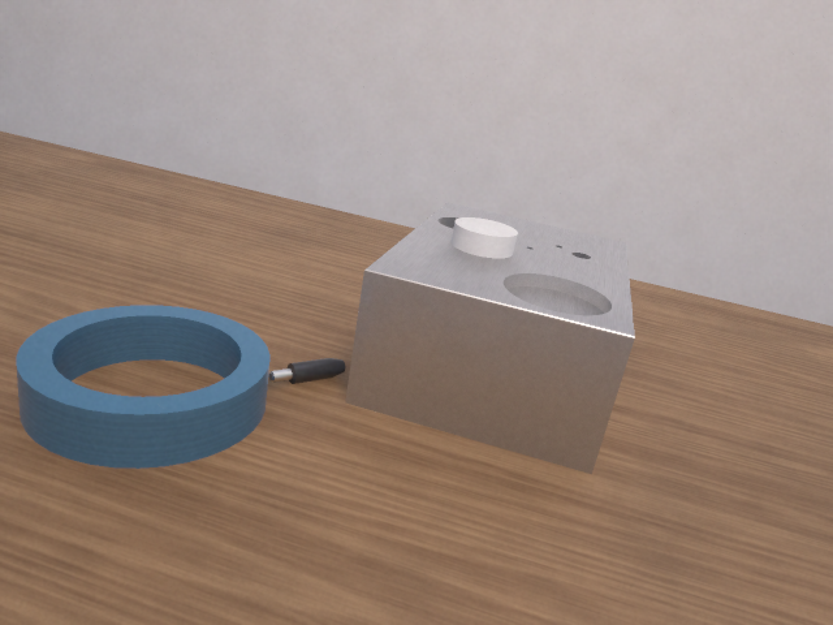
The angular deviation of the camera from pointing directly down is 68°.
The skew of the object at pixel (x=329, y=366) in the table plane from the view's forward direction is 52°.
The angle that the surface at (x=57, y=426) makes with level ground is 90°.
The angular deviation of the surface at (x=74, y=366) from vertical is 0°.
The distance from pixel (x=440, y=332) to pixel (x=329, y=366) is 3 inches.
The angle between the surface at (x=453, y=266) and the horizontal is 0°.
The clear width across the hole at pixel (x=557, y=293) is 2 inches.
